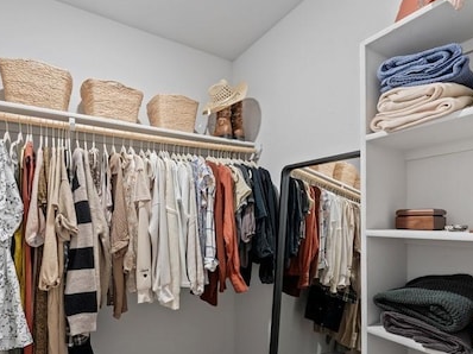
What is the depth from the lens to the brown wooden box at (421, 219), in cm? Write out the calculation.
Edges: (395, 219), (446, 219)
Actual span parallel to the image plane ≈ 18.4 cm
Span in the image = 446 - 395 = 51 px
Focal length ≈ 280 px
Depth = focal length · actual span / span in the image = 280 · 18.4 / 51 = 101.0 cm
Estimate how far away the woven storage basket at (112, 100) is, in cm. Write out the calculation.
Edges: (80, 94), (141, 104)
Actual span parallel to the image plane ≈ 36.1 cm
Span in the image = √((141 - 80)² + (104 - 94)²) = 62 px
Depth = focal length · actual span / span in the image = 280 · 36.1 / 62 = 163.0 cm
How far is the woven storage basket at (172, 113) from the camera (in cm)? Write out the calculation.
Edges: (146, 110), (198, 110)
Actual span parallel to the image plane ≈ 34.0 cm
Span in the image = 198 - 146 = 52 px
Depth = focal length · actual span / span in the image = 280 · 34.0 / 52 = 183.1 cm
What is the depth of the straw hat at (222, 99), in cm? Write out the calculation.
Edges: (203, 109), (248, 87)
Actual span parallel to the image plane ≈ 35.3 cm
Span in the image = √((248 - 203)² + (109 - 87)²) = 50 px
Depth = focal length · actual span / span in the image = 280 · 35.3 / 50 = 197.7 cm
